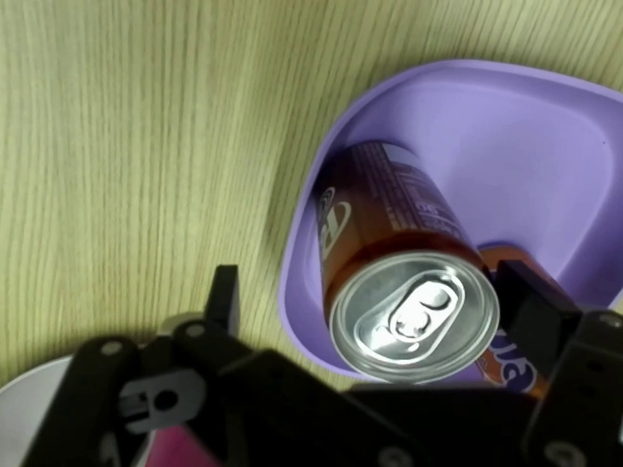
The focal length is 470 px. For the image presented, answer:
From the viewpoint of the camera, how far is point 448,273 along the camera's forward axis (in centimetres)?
14.8

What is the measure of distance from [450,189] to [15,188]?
0.224 metres

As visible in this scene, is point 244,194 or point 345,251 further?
point 244,194

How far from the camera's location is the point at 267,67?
0.705 feet

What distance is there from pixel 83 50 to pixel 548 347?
0.210 m

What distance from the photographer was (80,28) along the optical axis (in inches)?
7.75

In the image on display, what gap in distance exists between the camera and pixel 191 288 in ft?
0.897

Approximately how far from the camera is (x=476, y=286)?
0.491 ft

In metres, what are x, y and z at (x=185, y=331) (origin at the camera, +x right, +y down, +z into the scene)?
(-0.030, 0.023, 0.111)

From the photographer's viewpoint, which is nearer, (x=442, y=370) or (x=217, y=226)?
(x=442, y=370)

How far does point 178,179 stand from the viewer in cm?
23.7

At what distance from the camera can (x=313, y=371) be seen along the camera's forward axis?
1.054 feet

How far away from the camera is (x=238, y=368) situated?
0.306 feet

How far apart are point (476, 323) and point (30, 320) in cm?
25.0

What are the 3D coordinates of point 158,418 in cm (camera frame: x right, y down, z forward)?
(-3.5, 4.2, 10.6)

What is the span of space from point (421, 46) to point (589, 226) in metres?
0.145

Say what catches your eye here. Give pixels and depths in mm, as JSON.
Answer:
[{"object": "purple tray", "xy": [533, 142], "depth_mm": 247}, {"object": "dark red soda can", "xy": [390, 215], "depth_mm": 165}]

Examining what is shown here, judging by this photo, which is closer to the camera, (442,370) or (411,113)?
(442,370)
